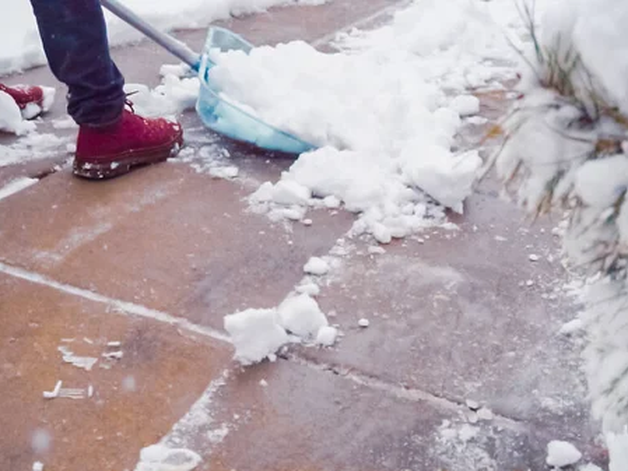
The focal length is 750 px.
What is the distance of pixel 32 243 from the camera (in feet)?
6.60

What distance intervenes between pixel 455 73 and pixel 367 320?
5.92 feet

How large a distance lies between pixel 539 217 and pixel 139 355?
0.97m

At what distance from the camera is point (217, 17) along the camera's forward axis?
408cm

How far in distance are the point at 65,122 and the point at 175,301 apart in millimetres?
1276

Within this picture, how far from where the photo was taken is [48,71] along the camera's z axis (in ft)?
10.7

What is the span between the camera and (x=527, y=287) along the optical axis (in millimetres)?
1883

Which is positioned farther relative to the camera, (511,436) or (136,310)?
(136,310)

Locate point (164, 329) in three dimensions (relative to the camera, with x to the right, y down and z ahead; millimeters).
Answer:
(-337, 211, 1686)

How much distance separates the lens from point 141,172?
7.94 ft

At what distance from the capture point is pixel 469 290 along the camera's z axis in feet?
6.12

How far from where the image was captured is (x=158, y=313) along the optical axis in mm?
1739

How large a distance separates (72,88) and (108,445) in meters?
1.29

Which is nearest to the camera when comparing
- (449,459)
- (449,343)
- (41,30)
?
(449,459)

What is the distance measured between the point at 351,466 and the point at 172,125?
59.6 inches

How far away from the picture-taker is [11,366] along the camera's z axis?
1559 mm

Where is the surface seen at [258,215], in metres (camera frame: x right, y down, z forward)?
(-0.16, -0.06, 2.18)

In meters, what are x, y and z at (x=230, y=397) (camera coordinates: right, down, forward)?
(-0.17, 0.32, 1.50)

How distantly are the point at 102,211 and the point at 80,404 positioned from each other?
32.7 inches

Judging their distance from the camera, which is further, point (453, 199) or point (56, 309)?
point (453, 199)

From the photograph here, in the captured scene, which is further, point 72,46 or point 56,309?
point 72,46

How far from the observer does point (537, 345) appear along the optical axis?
167 cm

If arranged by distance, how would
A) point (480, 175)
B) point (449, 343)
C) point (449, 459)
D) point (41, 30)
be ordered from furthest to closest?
1. point (41, 30)
2. point (449, 343)
3. point (449, 459)
4. point (480, 175)
